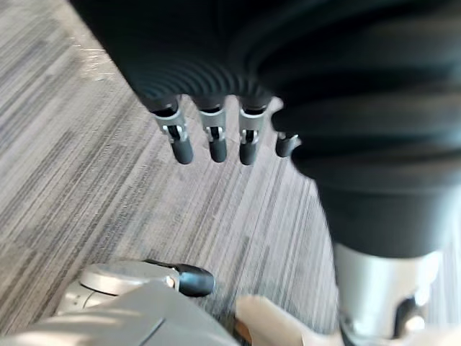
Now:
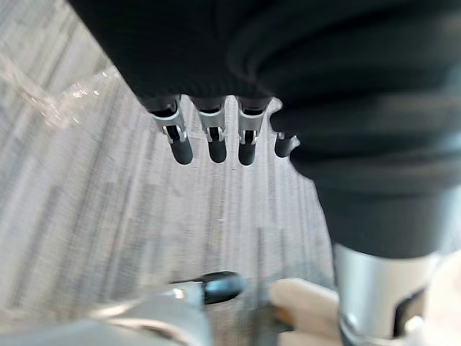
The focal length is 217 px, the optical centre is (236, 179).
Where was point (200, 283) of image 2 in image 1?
[176, 271]
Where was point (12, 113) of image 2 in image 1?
[58, 56]
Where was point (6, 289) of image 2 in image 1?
out of view
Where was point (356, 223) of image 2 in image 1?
on the gripper
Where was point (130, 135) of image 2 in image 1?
hidden
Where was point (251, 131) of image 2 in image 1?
on the gripper
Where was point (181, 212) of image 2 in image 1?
[179, 196]
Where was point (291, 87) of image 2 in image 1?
on the gripper
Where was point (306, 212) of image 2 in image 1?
[297, 237]
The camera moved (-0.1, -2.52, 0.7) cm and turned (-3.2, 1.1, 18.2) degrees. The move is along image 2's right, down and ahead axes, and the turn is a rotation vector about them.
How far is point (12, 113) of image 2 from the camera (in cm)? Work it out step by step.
In image 1: (58, 56)
Lens distortion: small
With the camera's turn undone = (58, 56) rotated by (3.2, -1.1, -18.2) degrees = (13, 104)
Shift in y = 104 - 113 = -9 px, too small to triangulate
Depth ≈ 55.9 cm
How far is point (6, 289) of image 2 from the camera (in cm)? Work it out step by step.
In image 1: out of view, so can't triangulate
Depth ≈ 44.3 cm
